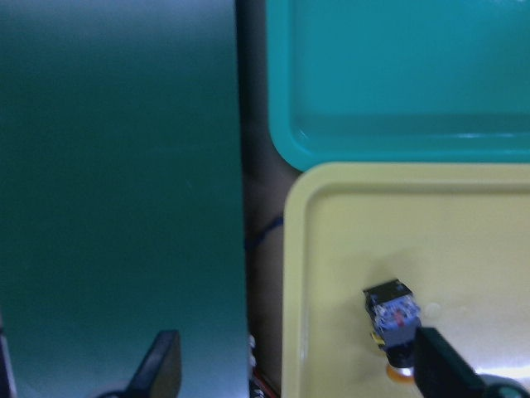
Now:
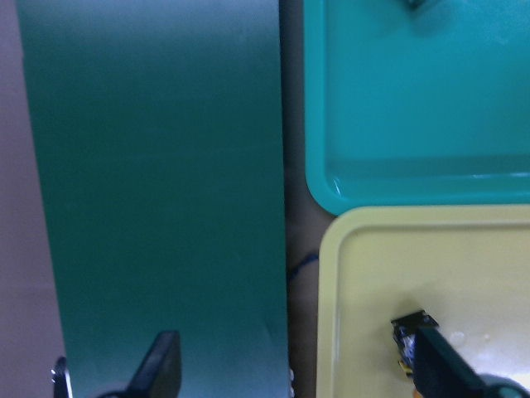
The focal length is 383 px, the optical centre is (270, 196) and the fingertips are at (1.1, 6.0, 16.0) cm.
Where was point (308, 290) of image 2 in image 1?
[275, 257]
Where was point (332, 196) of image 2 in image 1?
[298, 151]
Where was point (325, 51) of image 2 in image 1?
out of view
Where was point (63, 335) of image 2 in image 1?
out of view
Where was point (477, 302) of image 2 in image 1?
[454, 271]
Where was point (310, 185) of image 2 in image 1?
[274, 138]
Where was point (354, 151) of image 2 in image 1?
[323, 104]
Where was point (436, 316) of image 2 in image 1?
[410, 285]
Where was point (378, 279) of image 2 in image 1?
[349, 244]
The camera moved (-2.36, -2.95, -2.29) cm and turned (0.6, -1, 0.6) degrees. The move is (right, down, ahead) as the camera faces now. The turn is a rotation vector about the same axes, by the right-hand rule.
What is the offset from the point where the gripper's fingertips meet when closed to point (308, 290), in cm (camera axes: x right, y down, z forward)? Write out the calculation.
Match in image 1: (275, 257)
Lens distortion: small
With the camera's turn undone = (275, 257) rotated by (-0.6, 1, -0.6) degrees = (282, 261)
Shift in y = 261 - 290 = -29 px
Pixels from centre = 261 - 196 = 65 px
Depth = (focal length * move down - pixels from centre * move ahead) / shift = (383 * (-2.95) - 65 * (-2.29)) / (-29) = (-1129.85 - (-148.85)) / (-29) = -981 / (-29) = 33.8 cm
Right of the camera = (x - centre x) * depth / focal length = (308 - 270) * 33.8 / 383 = 3.4 cm
Down from the camera = (y - centre y) * depth / focal length = (290 - 196) * 33.8 / 383 = 8.3 cm
Offset = (right, down, depth) - fingertips = (3.4, 8.3, 33.8) - (1.1, 6.0, 16.0) = (2.3, 2.3, 17.8) cm
Between the fingers? no
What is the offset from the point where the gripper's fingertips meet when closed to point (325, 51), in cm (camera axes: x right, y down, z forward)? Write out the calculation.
Match in image 1: out of view, so can't triangulate
Depth: about 27.0 cm
Right of the camera = (x - centre x) * depth / focal length = (325 - 270) * 27.0 / 383 = 3.9 cm
Down from the camera = (y - centre y) * depth / focal length = (51 - 196) * 27.0 / 383 = -10.2 cm
Offset = (right, down, depth) - fingertips = (3.9, -10.2, 27.0) - (1.1, 6.0, 16.0) = (2.8, -16.2, 11.0) cm
Between the fingers? no
